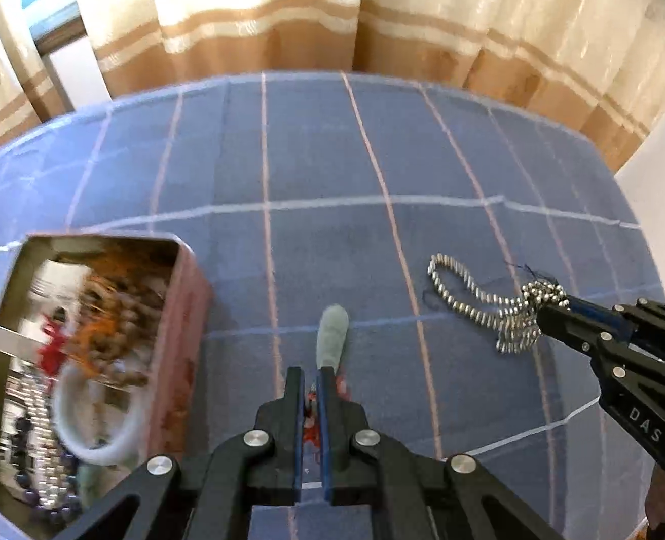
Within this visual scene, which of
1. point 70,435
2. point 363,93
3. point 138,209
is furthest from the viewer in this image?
point 363,93

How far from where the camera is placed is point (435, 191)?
244 mm

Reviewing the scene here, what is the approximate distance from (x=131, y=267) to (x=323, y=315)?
122mm

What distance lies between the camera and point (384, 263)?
209mm

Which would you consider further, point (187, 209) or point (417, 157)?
point (417, 157)

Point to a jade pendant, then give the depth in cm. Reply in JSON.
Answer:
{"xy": [331, 334], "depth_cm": 17.8}

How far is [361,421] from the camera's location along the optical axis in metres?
0.088

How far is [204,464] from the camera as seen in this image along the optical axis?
0.215 feet

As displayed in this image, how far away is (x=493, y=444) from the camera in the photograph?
0.523 feet

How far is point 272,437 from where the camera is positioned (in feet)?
0.246

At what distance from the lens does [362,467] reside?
6.9 centimetres

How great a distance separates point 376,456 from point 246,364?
117mm

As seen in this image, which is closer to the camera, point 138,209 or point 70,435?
point 70,435

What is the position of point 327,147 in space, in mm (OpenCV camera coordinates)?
(-3, -106, 254)

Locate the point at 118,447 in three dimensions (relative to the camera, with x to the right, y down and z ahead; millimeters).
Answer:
(-104, 85, 107)

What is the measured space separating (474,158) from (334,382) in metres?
0.266

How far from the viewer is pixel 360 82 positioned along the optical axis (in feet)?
1.012

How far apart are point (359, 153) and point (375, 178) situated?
0.031m
